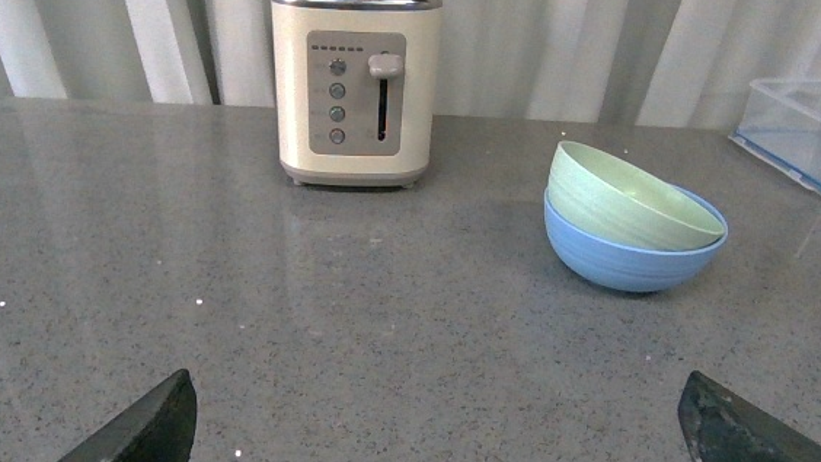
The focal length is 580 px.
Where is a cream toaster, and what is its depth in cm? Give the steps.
Pixel: (354, 26)
Edge pixels: (276, 73), (436, 77)
Size in the image = sqrt((436 - 276)^2 + (77 - 73)^2) = 160 px
Real size: about 14.3 cm
Depth = focal length * real size / size in the image = 580 * 14.3 / 160 = 51.8 cm
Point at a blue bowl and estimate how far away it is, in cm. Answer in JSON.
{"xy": [619, 267], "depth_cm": 41.3}
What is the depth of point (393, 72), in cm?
49.5
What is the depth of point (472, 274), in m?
0.461
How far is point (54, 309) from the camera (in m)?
0.404
